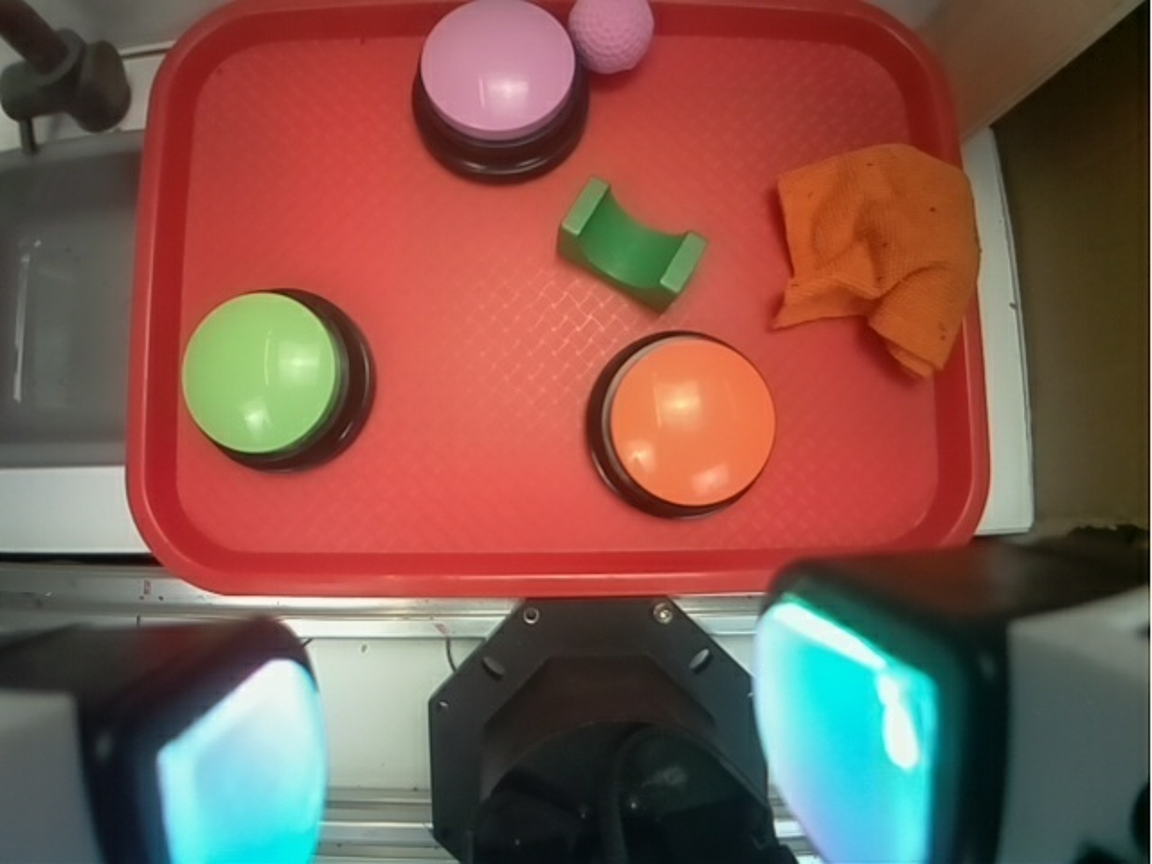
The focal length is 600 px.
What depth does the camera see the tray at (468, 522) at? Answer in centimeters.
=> 28.1 cm
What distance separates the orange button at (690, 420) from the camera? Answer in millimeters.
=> 250 mm
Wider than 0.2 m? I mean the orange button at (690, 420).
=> no
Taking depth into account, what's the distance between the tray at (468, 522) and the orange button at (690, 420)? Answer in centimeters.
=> 11.2 cm
